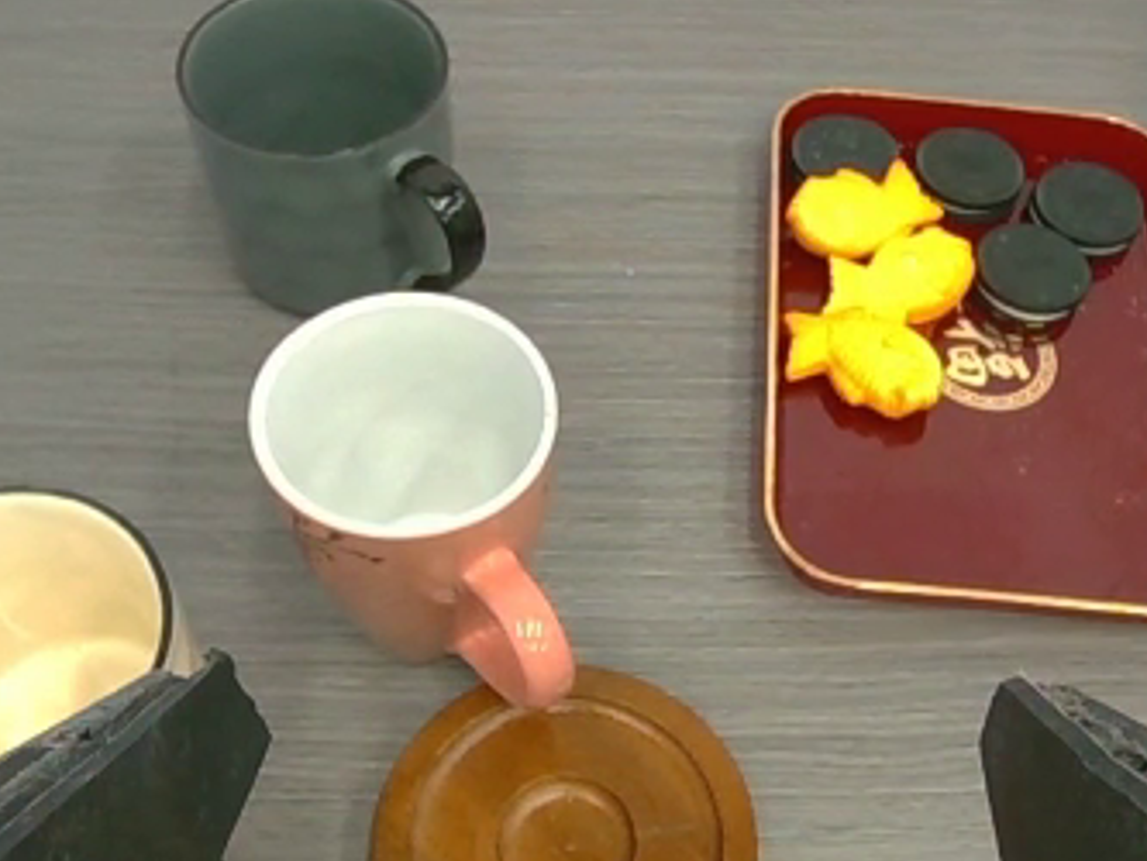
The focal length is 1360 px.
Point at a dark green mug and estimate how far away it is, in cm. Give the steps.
Pixel: (315, 77)
Opposite edges: (204, 170), (449, 116)
Apparent size = √((449 - 204)² + (170 - 116)²) = 251 px
Real size ≈ 8.4 cm
Distance from the camera = focal length · real size / apparent size = 1360 · 8.4 / 251 = 45.5 cm
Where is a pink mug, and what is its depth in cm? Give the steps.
Pixel: (408, 404)
Opposite edges: (395, 294), (418, 659)
Apparent size = √((418 - 395)² + (659 - 294)²) = 366 px
Real size ≈ 11.0 cm
Distance from the camera = focal length · real size / apparent size = 1360 · 11.0 / 366 = 40.9 cm
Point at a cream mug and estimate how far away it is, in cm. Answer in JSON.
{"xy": [1, 611], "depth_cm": 38.1}
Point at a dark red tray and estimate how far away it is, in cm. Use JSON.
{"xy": [1072, 480], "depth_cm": 48.6}
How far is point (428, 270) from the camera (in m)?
0.47
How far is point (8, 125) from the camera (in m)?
0.55
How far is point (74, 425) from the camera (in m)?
0.47
